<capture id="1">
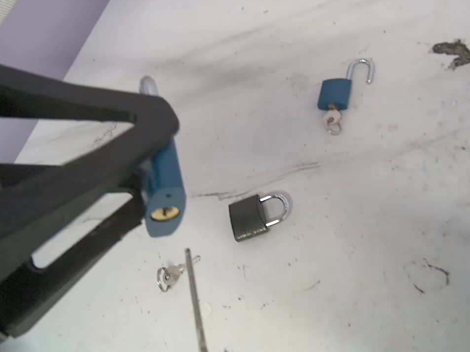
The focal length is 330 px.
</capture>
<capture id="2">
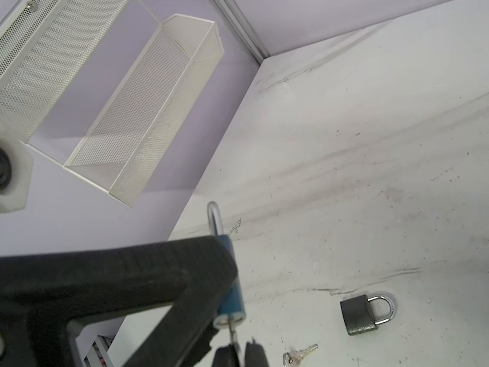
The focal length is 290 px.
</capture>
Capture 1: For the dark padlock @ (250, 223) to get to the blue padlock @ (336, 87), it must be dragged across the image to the right.
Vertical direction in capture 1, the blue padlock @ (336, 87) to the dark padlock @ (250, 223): down.
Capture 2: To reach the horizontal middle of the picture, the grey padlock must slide left.
